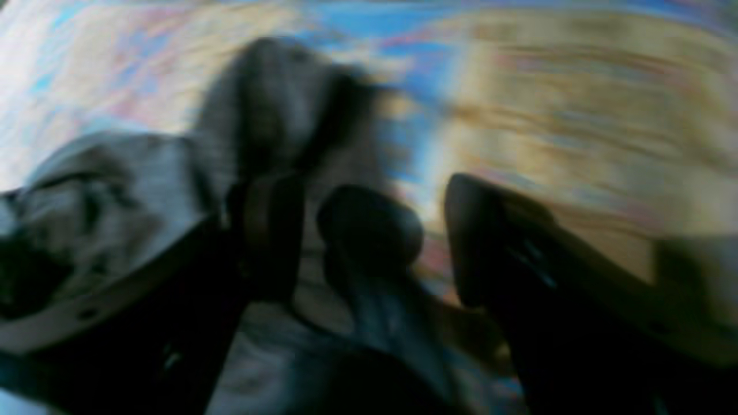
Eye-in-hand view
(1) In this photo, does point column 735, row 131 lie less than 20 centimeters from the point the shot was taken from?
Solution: yes
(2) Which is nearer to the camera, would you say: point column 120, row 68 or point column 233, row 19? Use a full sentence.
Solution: Point column 120, row 68 and point column 233, row 19 differ in depth, and the closer of them is point column 233, row 19.
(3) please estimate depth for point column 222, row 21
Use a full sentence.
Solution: The distance from the camera to point column 222, row 21 is 16.3 centimeters.
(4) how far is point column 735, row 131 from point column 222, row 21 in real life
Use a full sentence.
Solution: A straight line from point column 222, row 21 to point column 735, row 131 would be 20.8 centimeters long.
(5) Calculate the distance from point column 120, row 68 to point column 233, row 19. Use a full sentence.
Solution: Point column 233, row 19 lies at a distance from point column 120, row 68 of about 9.1 centimeters.
